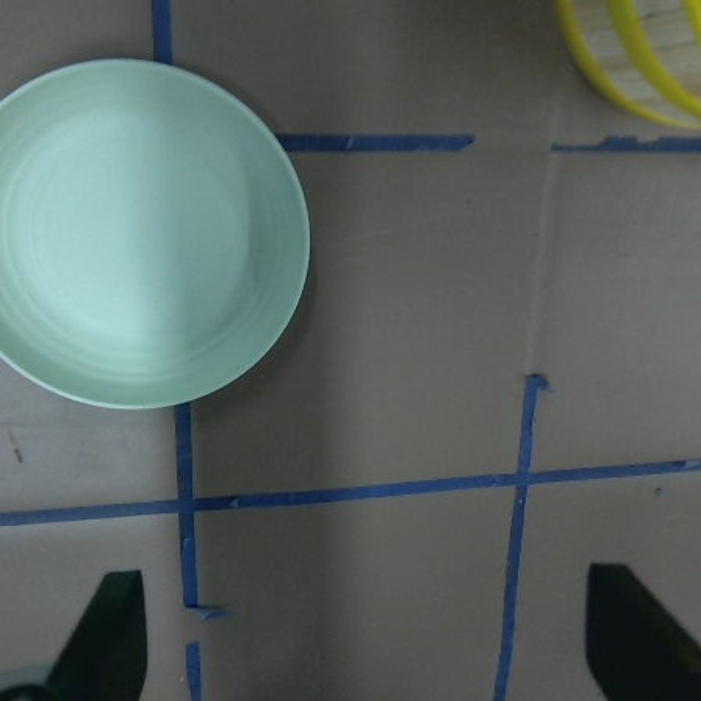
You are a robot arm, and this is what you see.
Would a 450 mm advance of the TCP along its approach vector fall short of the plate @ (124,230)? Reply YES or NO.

NO.

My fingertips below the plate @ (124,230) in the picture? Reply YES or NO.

YES.

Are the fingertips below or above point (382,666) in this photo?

Above.

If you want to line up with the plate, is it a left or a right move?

left

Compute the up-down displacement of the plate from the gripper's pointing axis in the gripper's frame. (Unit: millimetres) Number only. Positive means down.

-84

